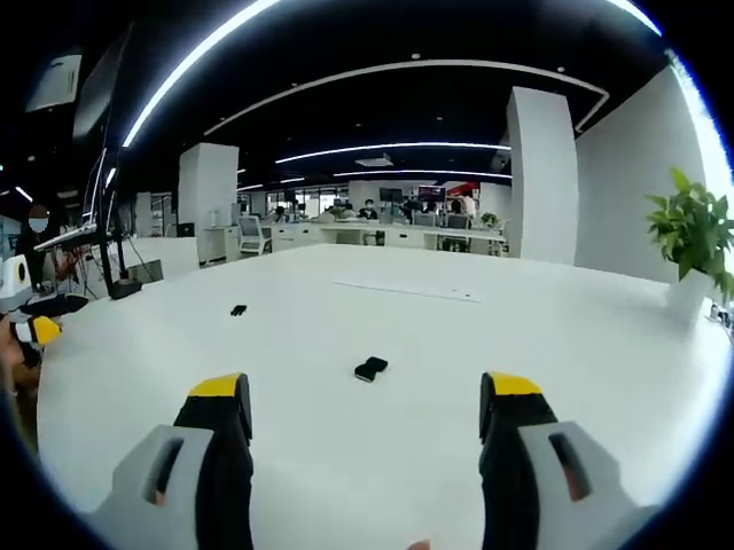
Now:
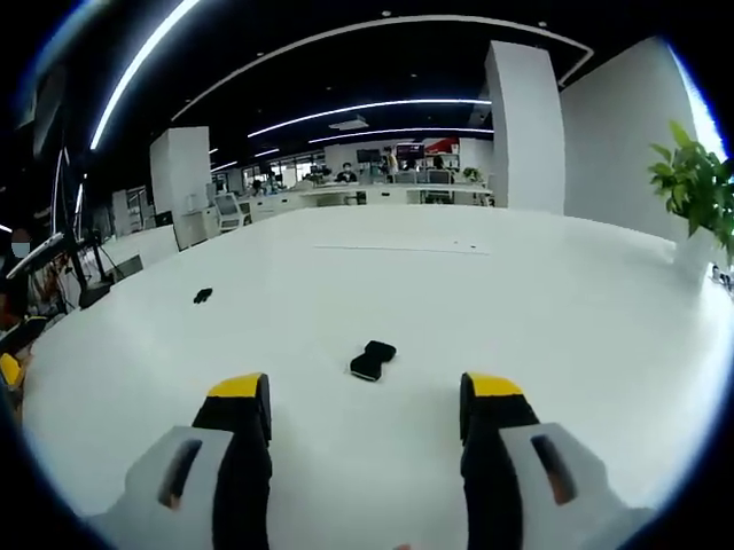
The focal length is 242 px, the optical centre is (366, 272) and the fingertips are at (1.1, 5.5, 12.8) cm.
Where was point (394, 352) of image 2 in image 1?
[386, 365]
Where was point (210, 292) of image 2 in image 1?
[244, 308]
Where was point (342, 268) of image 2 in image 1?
[355, 305]
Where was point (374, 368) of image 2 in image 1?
[371, 373]
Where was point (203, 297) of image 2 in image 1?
[239, 311]
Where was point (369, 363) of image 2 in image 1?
[368, 370]
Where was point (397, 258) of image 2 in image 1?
[401, 301]
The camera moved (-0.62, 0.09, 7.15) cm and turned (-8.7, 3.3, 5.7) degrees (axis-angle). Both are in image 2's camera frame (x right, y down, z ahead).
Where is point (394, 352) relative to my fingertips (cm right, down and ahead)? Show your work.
Same point in image 1: (386, 365)
Lens distortion: too large to triangulate
Depth by eye ≈ 15.5 cm
Right of the camera ≈ 1.9 cm
Down from the camera ≈ 5.4 cm
Offset = (right, down, depth) − fingertips = (1.9, 5.4, 15.5) − (1.1, 5.5, 12.8) = (0.8, -0.1, 2.7) cm
Between the fingers? no
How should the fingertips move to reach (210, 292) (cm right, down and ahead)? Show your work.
Same point in image 1: (244, 308)
Lens distortion: too large to triangulate
Depth by eye ≈ 27.6 cm
Right of the camera ≈ -21.1 cm
Down from the camera ≈ 2.8 cm
Offset = (right, down, depth) − fingertips = (-21.1, 2.8, 27.6) − (1.1, 5.5, 12.8) = (-22.2, -2.7, 14.8) cm
Between the fingers? no
